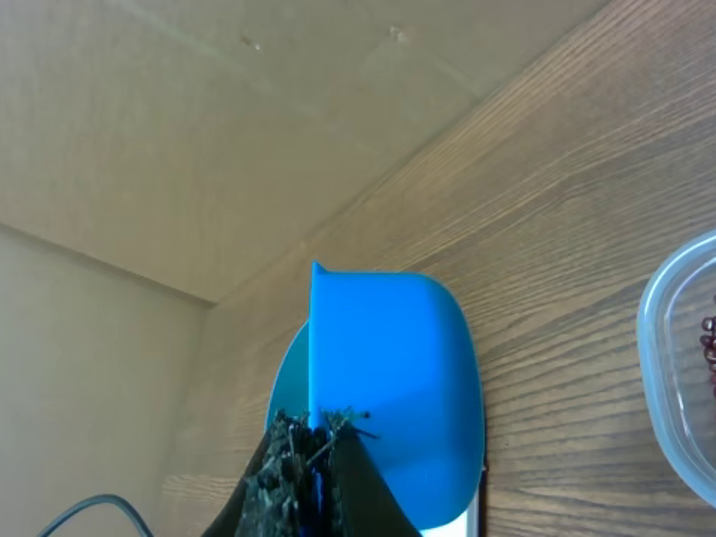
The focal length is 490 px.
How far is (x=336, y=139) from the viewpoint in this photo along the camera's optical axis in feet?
1.922

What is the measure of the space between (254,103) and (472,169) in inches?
10.09

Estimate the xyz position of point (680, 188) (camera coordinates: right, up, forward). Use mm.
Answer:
(195, 48, 305)

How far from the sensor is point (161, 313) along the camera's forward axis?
101.6 cm

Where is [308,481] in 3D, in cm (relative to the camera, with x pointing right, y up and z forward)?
(-0.7, -3.0, 6.9)

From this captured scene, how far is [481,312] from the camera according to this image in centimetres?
40.5

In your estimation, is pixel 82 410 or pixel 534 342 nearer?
pixel 534 342

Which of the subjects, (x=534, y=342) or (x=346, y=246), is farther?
(x=346, y=246)

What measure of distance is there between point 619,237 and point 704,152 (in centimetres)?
6.6

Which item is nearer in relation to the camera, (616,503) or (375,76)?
(616,503)

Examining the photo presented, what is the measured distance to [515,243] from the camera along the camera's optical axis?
40.1cm

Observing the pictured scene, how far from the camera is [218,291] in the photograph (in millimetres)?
993

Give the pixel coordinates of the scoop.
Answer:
(397, 375)

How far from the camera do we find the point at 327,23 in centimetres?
45.3

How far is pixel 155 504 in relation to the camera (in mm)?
909

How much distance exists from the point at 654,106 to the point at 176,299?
94.2 cm

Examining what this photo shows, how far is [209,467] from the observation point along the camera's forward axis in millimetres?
771

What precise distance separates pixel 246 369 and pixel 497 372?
0.513m
